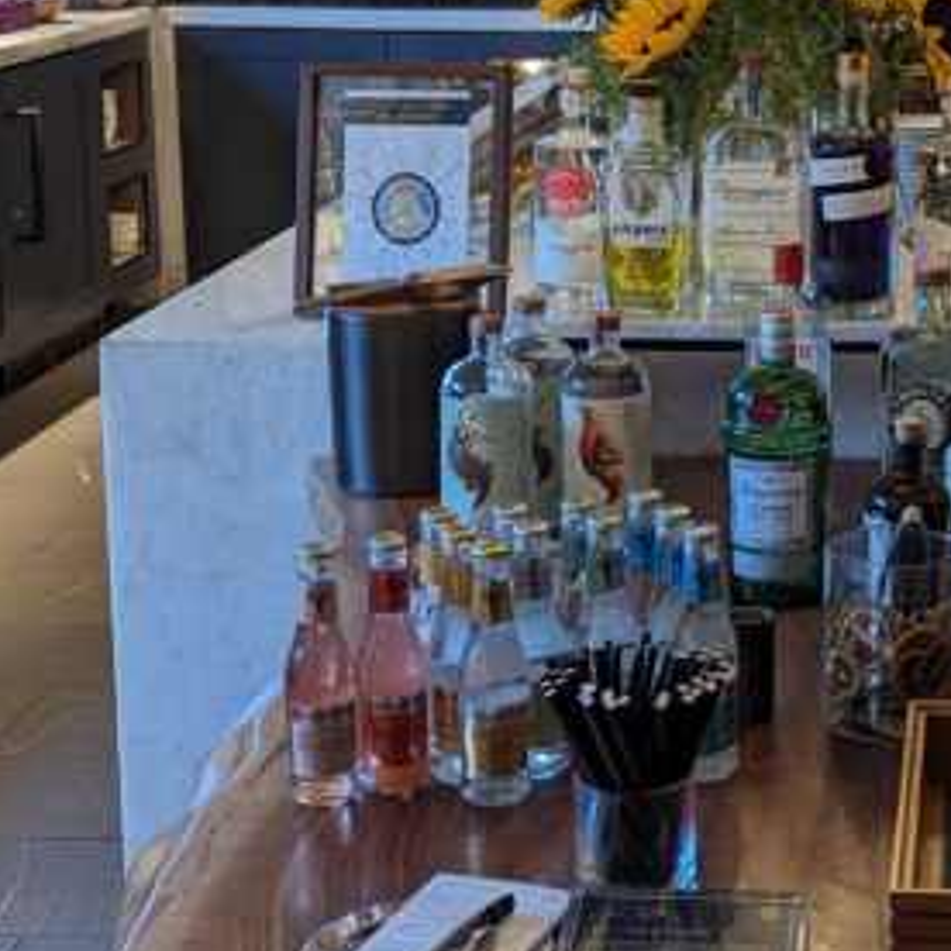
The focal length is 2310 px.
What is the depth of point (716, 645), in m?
2.002
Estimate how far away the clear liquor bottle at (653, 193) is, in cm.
291.2
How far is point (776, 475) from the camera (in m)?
2.240
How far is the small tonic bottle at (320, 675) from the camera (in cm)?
191.7
